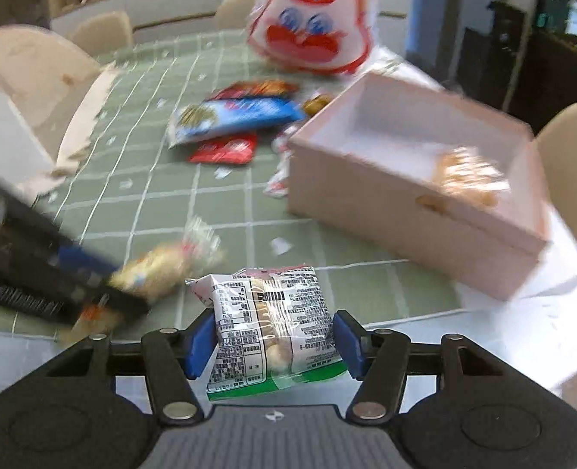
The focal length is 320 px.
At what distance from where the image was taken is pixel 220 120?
1.062ft

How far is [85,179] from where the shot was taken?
30.5 centimetres

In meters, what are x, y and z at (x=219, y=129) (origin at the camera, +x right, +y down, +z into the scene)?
(-0.071, -0.109, 0.317)

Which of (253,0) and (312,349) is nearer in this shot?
(312,349)

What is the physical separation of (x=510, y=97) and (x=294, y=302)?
2.55 metres

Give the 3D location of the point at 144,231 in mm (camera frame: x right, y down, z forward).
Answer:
(-121, -3, 252)

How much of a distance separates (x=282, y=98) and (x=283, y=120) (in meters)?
0.05

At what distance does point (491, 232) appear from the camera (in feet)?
0.59

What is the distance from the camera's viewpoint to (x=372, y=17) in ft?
1.32

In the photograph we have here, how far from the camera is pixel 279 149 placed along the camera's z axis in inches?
12.99

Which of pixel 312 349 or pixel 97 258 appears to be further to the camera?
pixel 97 258

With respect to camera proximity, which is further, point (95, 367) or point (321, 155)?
point (321, 155)

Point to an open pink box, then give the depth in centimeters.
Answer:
(400, 224), 21.3 centimeters

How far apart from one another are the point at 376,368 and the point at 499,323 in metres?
0.19

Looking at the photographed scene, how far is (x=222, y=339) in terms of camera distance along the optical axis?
11.9cm

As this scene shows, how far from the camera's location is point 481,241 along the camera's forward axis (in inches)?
7.37

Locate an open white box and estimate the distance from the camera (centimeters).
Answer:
(12, 120), 26.3 centimeters

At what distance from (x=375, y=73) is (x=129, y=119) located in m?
0.33

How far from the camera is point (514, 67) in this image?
1626mm

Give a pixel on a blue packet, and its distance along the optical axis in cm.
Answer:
[236, 117], 32.5 cm

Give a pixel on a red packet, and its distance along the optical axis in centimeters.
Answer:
(223, 148), 32.2 centimeters
